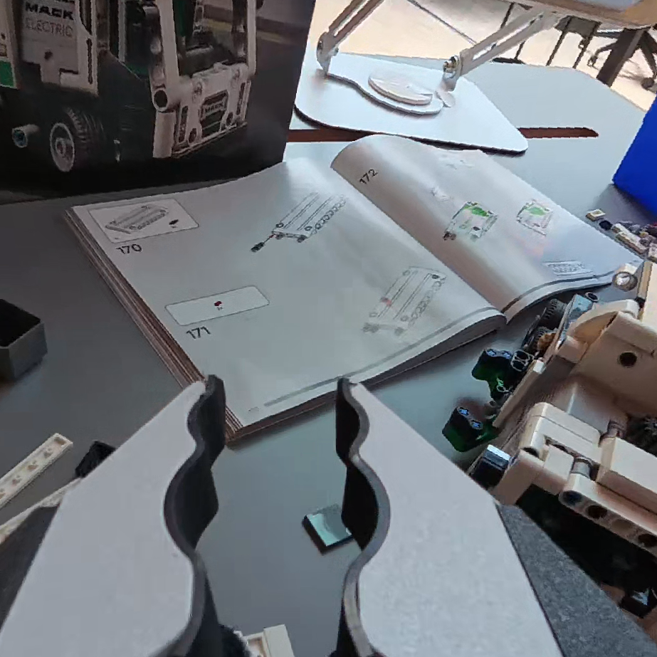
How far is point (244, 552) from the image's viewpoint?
201 millimetres

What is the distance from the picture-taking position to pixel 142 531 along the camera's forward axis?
0.269ft

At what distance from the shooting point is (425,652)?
65mm

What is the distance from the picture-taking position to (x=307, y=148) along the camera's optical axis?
475 mm

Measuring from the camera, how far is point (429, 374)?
12.28 inches

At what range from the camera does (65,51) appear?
0.994 feet

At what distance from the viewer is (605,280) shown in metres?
0.436

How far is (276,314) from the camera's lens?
30.4cm

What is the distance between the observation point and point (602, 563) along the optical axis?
183 mm

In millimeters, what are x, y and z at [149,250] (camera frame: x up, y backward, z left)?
(38, -320, 99)
